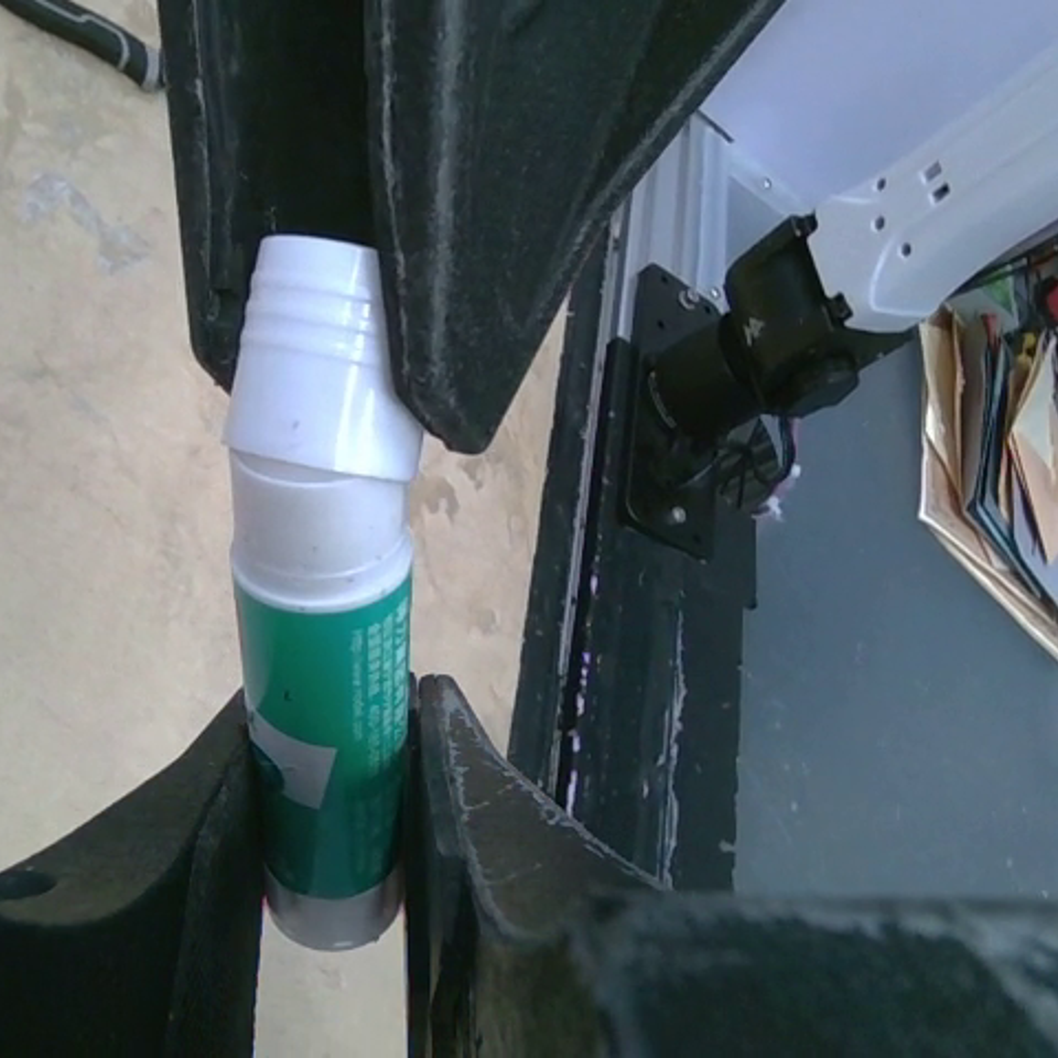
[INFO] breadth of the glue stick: 1.9 centimetres
